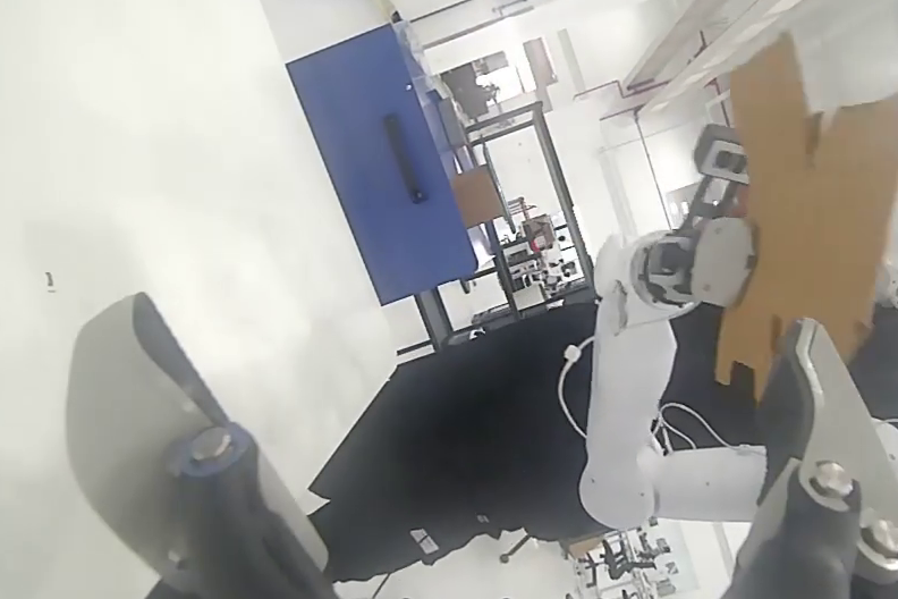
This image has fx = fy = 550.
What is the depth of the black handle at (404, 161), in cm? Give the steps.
Actual size ≈ 13.8 cm
Edges: (388, 116), (420, 204)
Size in pixels = sqrt((420 - 388)^2 + (204 - 116)^2) = 94 px
Distance from the camera = focal length * actual size / size in pixels = 550 * 13.8 / 94 = 80.7 cm
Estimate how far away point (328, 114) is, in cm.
81.5
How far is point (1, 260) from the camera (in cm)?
25.2
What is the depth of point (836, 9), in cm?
554.7
